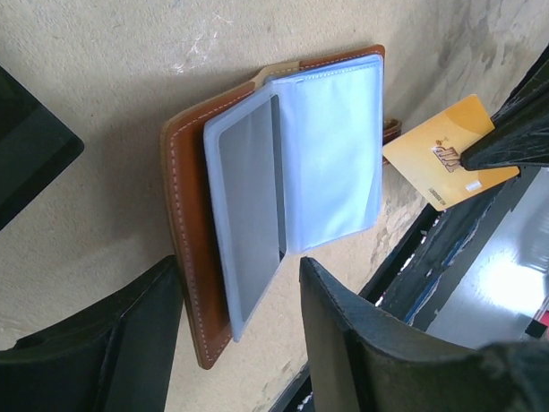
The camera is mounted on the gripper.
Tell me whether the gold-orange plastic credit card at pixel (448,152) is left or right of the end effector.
Horizontally, the gold-orange plastic credit card at pixel (448,152) is offset from the gripper to the right.
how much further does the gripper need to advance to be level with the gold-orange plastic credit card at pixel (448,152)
To be level with the gold-orange plastic credit card at pixel (448,152), the gripper must still advance 3.5 inches.
